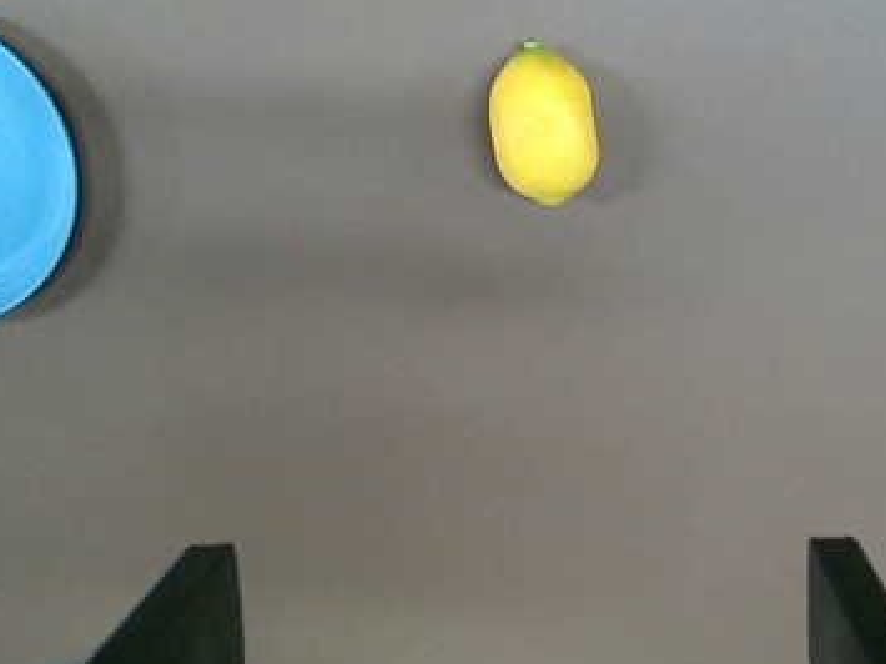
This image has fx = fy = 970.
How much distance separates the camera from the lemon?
53.0 centimeters

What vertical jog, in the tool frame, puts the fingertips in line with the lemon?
up: 6.6 centimeters

